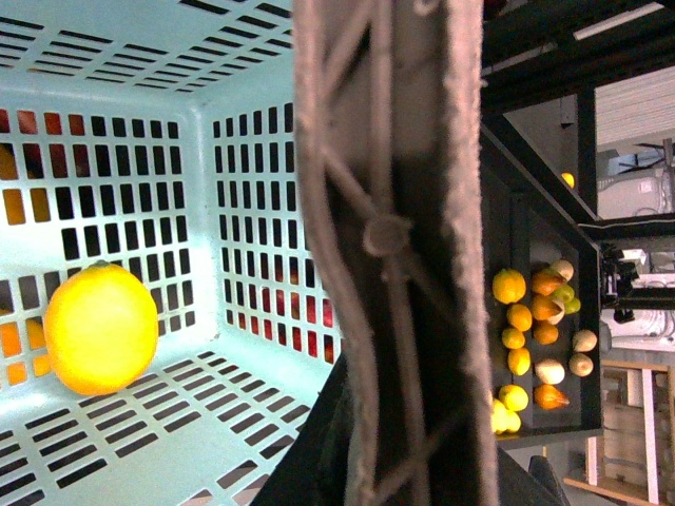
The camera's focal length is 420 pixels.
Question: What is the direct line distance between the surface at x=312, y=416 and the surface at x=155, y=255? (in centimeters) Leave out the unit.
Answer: 9.3

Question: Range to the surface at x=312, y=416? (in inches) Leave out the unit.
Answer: 2.8

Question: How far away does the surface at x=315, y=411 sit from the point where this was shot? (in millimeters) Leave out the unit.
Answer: 74

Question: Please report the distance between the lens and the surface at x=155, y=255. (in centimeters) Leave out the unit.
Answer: 14.1

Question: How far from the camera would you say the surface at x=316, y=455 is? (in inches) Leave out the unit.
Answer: 2.5

